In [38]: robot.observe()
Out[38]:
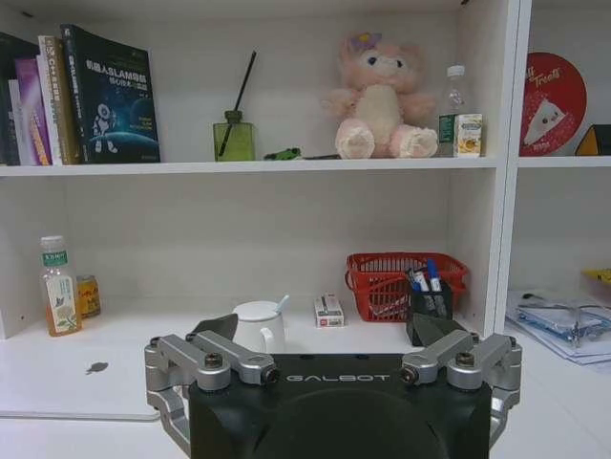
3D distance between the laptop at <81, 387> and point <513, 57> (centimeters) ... 88
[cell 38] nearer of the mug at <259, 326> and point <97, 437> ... point <97, 437>
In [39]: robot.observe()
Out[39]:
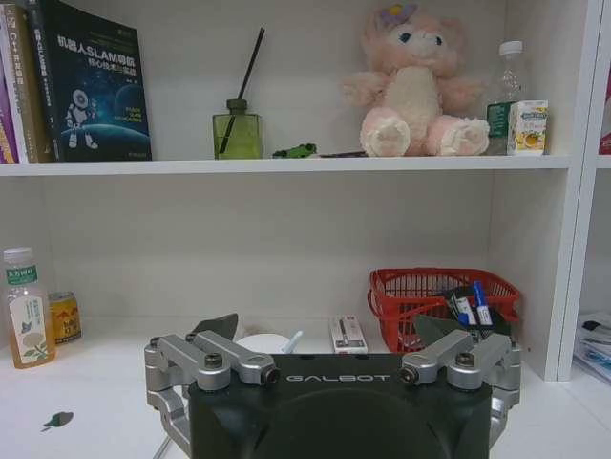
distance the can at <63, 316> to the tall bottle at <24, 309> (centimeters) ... 10
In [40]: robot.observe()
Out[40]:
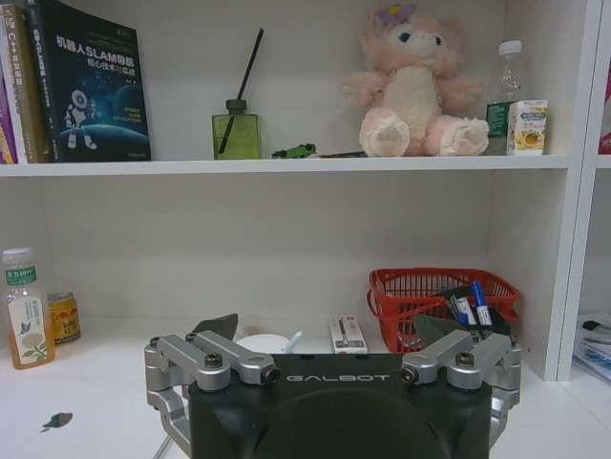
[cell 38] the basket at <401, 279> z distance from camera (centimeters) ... 76
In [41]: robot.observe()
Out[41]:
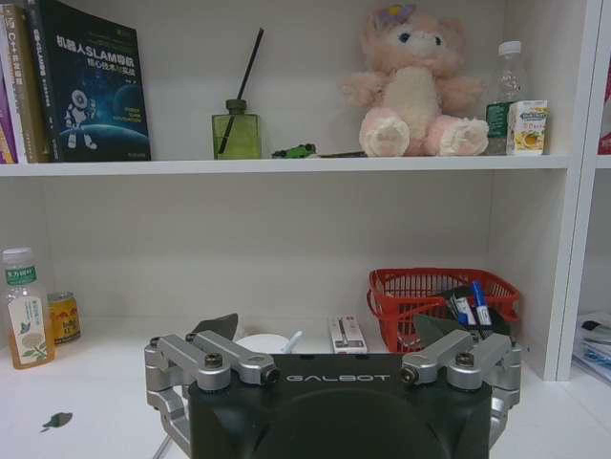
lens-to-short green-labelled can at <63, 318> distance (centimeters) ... 71
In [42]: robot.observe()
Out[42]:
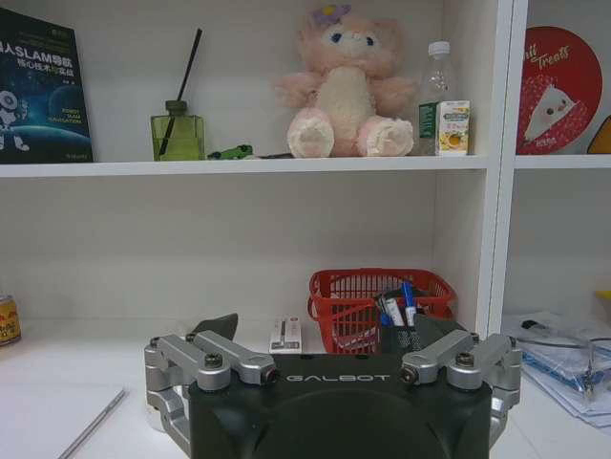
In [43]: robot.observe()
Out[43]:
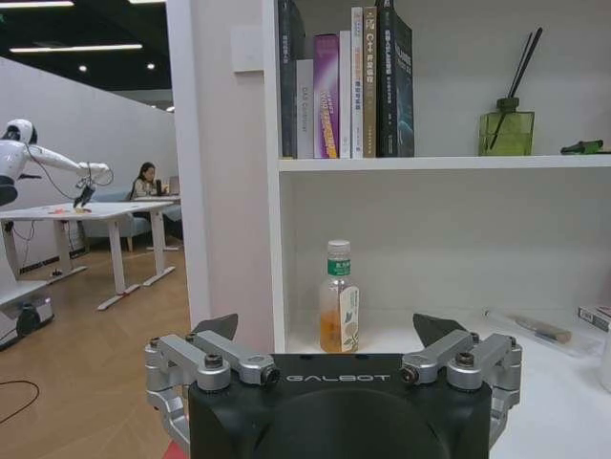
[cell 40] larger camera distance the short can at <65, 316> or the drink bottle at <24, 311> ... short can
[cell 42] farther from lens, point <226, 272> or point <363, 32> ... point <226, 272>
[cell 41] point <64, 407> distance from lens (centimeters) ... 51
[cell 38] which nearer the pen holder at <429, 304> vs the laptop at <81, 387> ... laptop
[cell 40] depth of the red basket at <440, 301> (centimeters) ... 61
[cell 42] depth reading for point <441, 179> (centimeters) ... 72
